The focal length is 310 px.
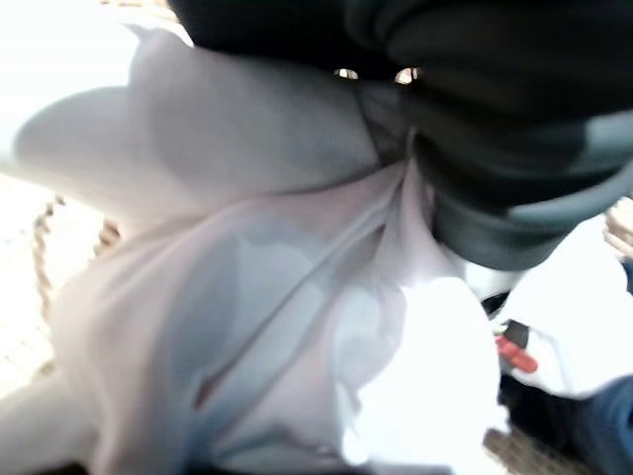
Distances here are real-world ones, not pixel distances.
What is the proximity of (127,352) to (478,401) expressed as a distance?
0.098 metres

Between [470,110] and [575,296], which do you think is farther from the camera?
[575,296]

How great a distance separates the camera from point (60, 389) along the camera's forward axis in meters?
0.097

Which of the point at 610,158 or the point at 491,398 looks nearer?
the point at 610,158

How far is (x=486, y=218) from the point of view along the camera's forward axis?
0.074m

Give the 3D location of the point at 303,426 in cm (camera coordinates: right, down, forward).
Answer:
(-0.5, 4.6, 8.4)

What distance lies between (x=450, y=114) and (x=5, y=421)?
154mm

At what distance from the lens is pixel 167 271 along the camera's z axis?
0.280 feet

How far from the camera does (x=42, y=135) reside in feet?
0.332

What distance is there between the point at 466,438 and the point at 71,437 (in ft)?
0.382

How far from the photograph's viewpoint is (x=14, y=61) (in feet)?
0.341

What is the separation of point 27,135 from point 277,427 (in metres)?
0.124

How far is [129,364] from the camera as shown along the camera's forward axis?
0.289 feet

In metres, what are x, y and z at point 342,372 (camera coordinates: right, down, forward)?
(0.005, 0.031, 0.083)

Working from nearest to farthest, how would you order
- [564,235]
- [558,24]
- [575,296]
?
[558,24] → [564,235] → [575,296]

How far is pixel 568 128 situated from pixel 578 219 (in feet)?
0.081

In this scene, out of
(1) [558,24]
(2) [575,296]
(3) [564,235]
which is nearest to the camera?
(1) [558,24]

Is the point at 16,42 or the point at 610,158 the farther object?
the point at 16,42

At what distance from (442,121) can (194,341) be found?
0.269 ft

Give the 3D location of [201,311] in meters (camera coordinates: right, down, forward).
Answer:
(-0.033, 0.015, 0.084)

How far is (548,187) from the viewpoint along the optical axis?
0.063 m

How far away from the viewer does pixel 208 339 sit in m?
0.085

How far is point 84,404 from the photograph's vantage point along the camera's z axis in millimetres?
95
